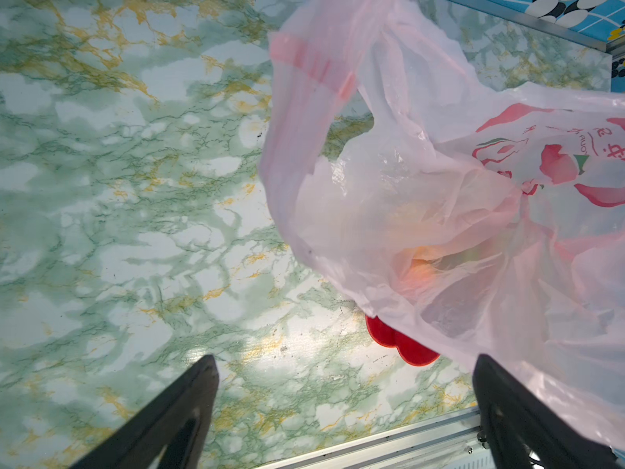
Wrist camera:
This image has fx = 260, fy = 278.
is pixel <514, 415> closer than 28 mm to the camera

no

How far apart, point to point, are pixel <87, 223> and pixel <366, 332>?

approx 406 mm

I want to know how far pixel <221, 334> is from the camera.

About 392 mm.

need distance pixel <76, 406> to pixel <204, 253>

Around 224 mm, point to point.

